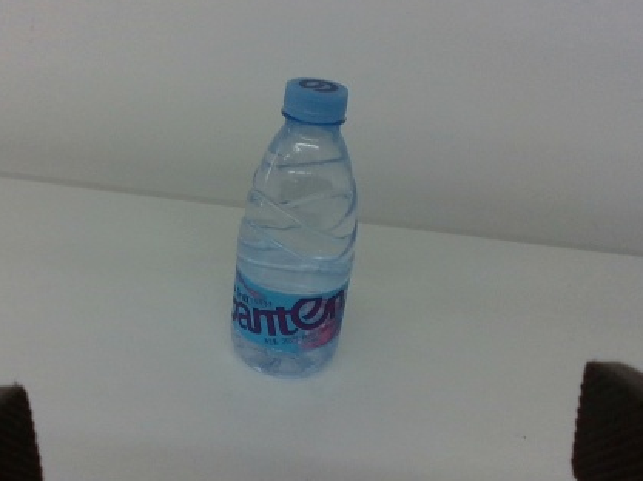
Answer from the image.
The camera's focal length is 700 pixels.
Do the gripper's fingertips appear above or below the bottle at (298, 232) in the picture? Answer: below
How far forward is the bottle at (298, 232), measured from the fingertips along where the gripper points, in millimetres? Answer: roughly 228 mm
